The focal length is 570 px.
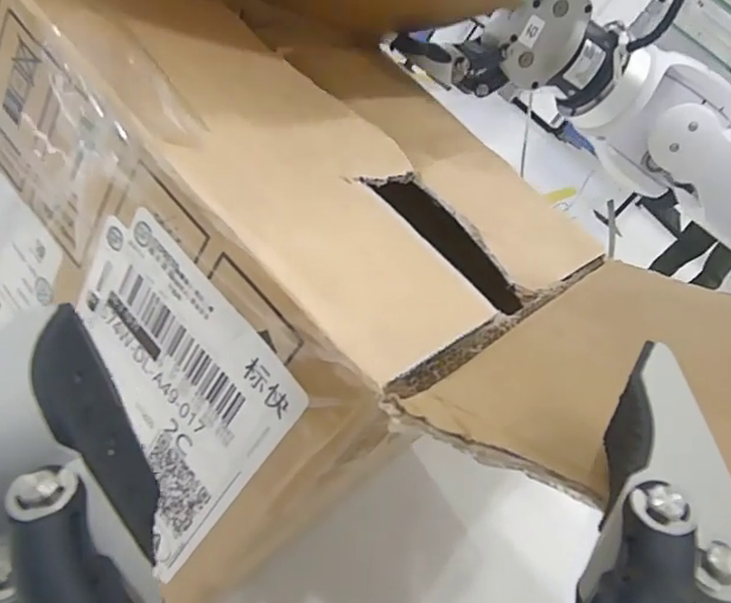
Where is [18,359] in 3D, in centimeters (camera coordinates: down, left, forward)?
(0.9, 5.2, 8.3)

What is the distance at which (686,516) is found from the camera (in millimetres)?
80

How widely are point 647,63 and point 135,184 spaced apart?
387mm

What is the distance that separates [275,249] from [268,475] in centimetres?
6.6

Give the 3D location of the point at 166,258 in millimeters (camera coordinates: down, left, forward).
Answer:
(-13, 58, 165)

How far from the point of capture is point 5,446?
3.02 inches

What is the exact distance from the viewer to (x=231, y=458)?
0.558ft

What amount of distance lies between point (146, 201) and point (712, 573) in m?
0.157

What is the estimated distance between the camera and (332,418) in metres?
0.148

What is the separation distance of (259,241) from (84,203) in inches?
2.65

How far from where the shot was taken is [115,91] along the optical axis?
0.164 meters

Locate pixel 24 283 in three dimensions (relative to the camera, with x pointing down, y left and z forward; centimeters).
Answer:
(-0.7, 12.6, 20.7)

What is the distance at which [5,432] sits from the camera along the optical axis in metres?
0.077

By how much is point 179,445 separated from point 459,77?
0.328 meters

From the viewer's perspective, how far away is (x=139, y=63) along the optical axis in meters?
0.184

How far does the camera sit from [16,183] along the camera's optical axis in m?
0.196

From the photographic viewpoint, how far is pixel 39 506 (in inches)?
2.87

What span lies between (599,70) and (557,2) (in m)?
0.058
